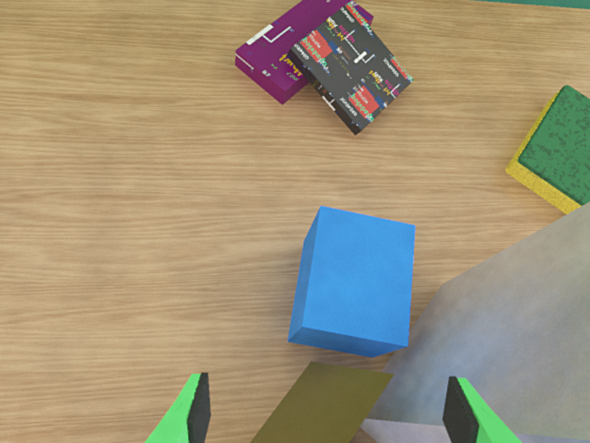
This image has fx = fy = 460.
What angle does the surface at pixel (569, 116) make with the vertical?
about 90°

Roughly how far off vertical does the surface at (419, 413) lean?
about 0°

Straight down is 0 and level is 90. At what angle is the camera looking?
about 23°

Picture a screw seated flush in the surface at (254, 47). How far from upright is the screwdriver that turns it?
about 0°

